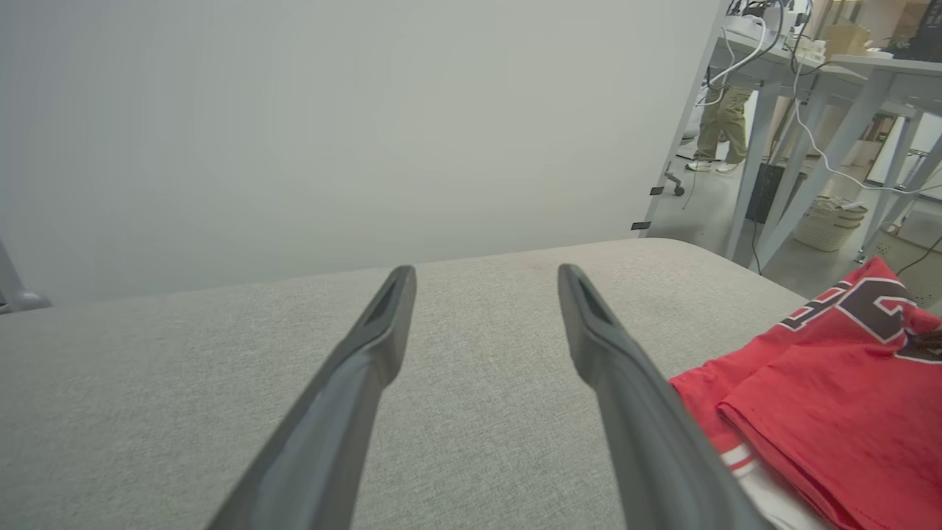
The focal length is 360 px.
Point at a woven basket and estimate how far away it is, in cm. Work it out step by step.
Position in the image: (827, 221)
Endpoints: (815, 249), (843, 199)
Span in pixels = √((843 - 815)² + (249 - 199)²) = 57 px
Physical span ≈ 27.8 cm
Distance from the camera = focal length · physical span / span in pixels = 360 · 27.8 / 57 = 175.6 cm
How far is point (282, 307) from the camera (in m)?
0.34
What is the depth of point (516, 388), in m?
0.28
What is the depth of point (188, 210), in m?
0.52
